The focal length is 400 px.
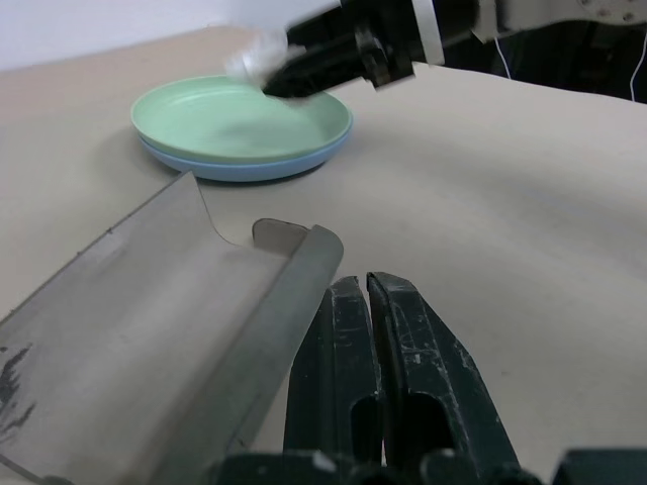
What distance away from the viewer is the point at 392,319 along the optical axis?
7.4 centimetres

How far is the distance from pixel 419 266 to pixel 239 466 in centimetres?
19.8

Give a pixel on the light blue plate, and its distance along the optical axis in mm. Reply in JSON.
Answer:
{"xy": [243, 168], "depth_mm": 285}

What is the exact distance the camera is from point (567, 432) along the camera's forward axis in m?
0.164

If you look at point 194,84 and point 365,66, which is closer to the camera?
point 365,66

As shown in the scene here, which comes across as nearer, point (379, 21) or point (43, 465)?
point (43, 465)

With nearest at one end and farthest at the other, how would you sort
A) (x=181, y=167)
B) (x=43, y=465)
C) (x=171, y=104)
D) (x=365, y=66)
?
(x=43, y=465), (x=365, y=66), (x=181, y=167), (x=171, y=104)

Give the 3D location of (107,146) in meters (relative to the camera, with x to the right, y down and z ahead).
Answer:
(-0.184, -0.085, 0.337)

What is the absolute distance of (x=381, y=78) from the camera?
0.235 metres

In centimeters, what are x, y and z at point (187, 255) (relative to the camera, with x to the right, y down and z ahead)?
(-7.7, 0.6, 22.7)

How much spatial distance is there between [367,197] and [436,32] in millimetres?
112

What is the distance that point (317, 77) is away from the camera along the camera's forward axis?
251 millimetres

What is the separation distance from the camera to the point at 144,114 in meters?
0.344

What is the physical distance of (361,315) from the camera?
2.98 inches

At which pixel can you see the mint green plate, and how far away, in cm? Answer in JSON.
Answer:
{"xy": [203, 116], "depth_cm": 37.2}

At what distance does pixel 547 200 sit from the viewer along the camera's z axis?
295 millimetres

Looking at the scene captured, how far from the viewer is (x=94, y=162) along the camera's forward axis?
0.315 metres

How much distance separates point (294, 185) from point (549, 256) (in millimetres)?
178

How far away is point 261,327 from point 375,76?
161mm
